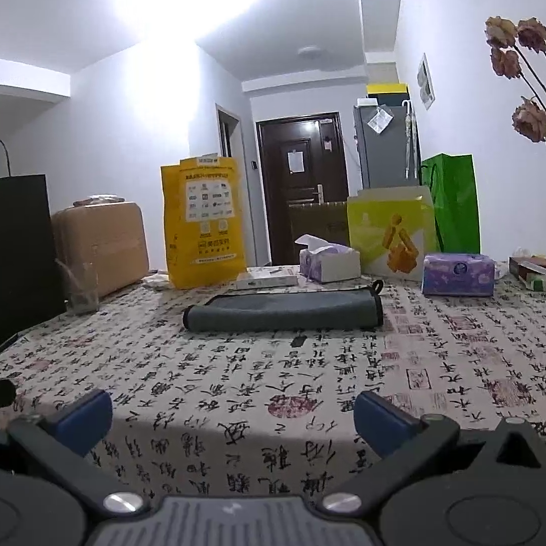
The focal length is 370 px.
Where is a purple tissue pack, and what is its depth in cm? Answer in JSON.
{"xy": [454, 275], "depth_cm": 56.2}
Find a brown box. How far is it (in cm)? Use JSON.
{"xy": [101, 244], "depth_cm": 86.7}
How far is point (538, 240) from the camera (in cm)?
87.4
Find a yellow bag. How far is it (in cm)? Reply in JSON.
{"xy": [201, 196], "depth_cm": 82.6}
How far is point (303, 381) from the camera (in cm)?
36.8
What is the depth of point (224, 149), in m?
4.032
